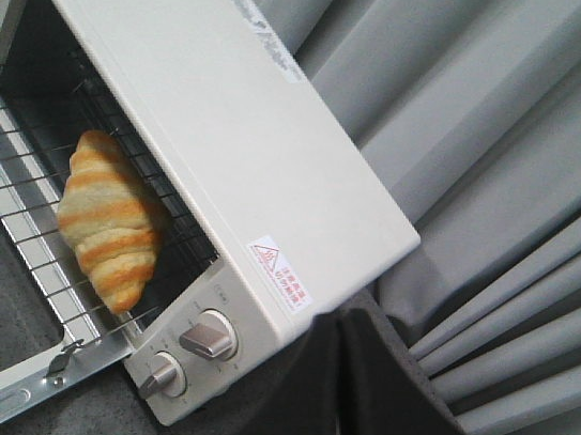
- the bread near (x=112, y=219) length: 105mm
- the bread near (x=112, y=219) observed depth: 385mm
